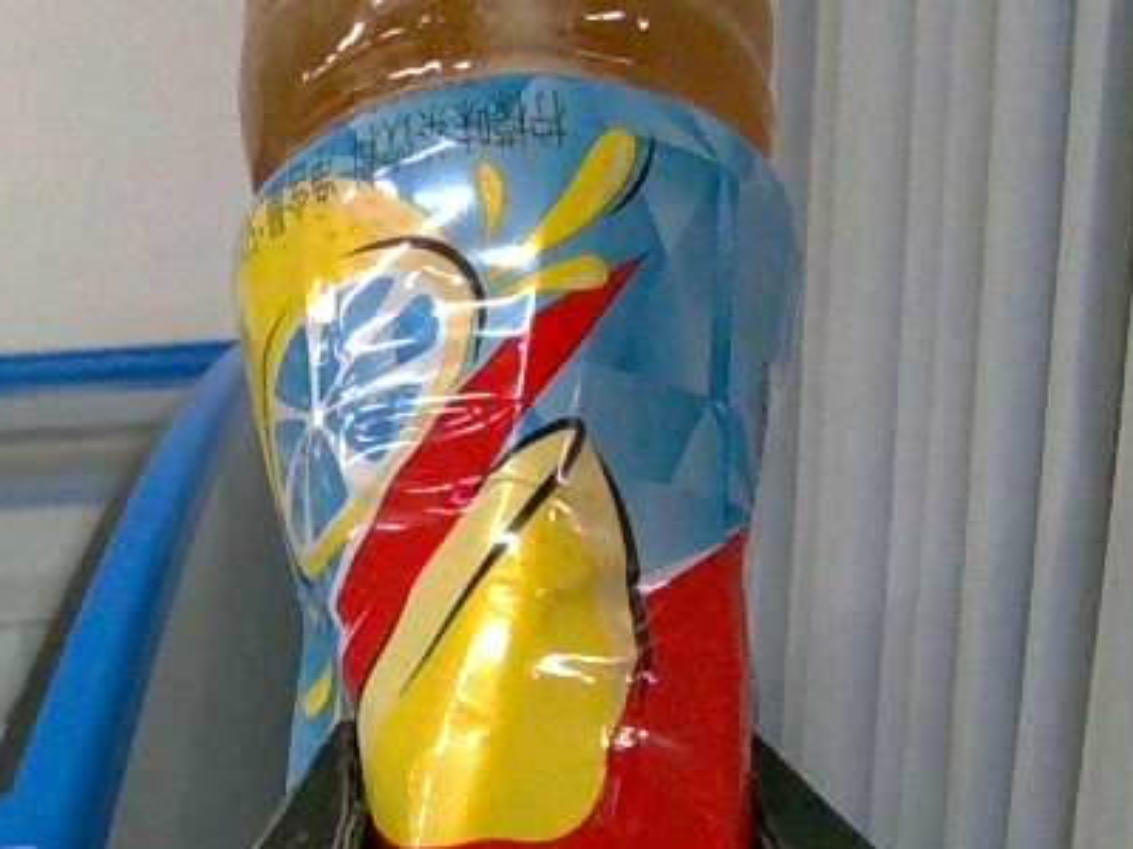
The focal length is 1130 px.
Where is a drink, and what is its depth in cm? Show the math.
Location: (516, 258)
Opposite edges: (279, 498), (749, 498)
Span in pixels = 749 - 279 = 470 px
Physical span ≈ 3.6 cm
Depth = focal length · physical span / span in pixels = 1130 · 3.6 / 470 = 8.7 cm
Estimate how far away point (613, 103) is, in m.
0.08
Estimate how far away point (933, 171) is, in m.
0.53
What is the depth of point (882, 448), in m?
0.62
